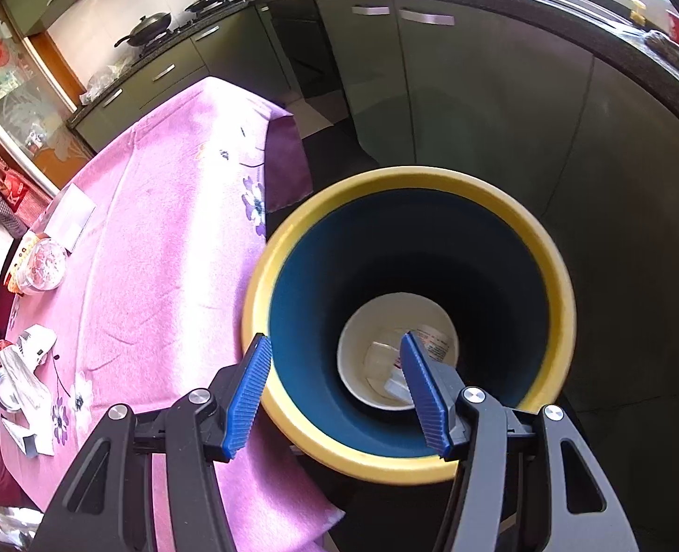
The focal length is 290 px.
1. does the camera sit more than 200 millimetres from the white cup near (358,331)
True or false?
True
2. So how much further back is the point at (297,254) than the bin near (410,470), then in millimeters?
Around 106 millimetres
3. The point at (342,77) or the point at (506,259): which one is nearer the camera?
The point at (506,259)
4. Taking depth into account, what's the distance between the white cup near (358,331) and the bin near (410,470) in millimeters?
Around 199 millimetres
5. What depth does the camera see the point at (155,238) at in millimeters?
Around 201 millimetres
